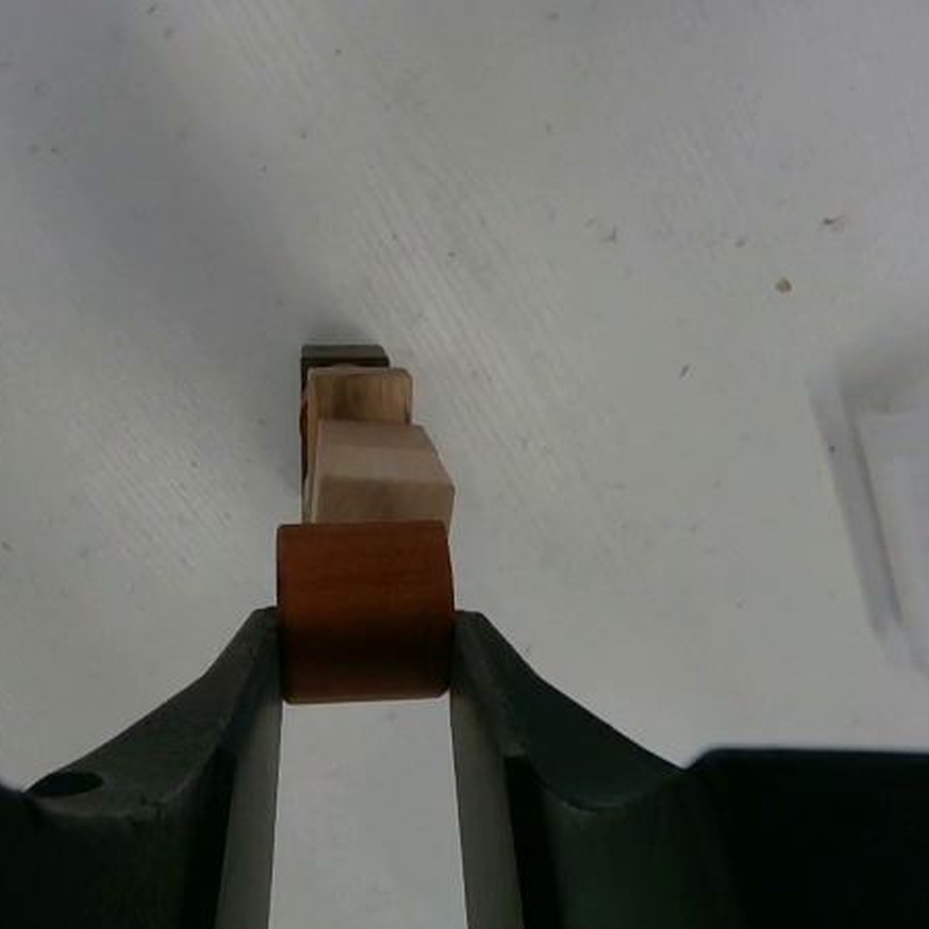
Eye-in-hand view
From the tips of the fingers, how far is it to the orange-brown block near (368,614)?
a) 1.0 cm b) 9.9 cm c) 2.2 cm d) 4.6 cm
a
